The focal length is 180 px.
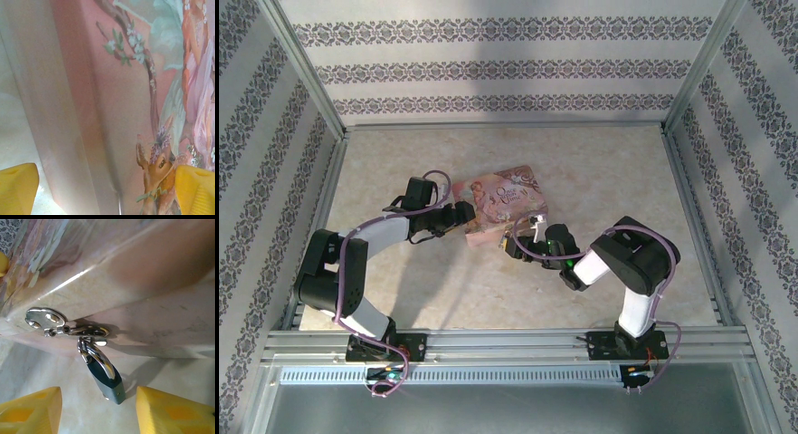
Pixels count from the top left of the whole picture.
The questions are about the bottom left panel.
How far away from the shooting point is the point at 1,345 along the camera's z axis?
385mm

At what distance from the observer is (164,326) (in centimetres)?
6.6

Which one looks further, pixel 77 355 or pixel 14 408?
pixel 77 355

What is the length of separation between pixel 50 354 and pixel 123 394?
131 millimetres

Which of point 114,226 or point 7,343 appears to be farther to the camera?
point 7,343

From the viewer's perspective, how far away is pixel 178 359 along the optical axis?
0.104 metres

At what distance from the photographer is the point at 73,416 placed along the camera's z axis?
0.474 feet

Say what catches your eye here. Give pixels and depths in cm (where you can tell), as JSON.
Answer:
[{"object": "pink box", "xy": [125, 255], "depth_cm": 3.5}, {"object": "small ring", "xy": [89, 331]}, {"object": "silvery hasp plate", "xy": [45, 318], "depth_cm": 6.7}, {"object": "padlock", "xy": [102, 371], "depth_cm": 9.2}]

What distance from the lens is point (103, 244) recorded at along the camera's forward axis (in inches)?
1.48

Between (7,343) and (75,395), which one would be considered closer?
(75,395)

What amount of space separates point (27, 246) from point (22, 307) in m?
0.058

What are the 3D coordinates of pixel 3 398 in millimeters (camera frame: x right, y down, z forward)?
(-161, 112, 263)

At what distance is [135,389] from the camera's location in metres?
0.115

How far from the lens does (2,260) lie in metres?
0.130

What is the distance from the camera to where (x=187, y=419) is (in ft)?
0.205

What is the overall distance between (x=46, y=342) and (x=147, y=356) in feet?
0.247

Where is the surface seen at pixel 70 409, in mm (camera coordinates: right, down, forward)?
(-33, 72, 151)

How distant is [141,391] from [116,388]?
0.013 meters
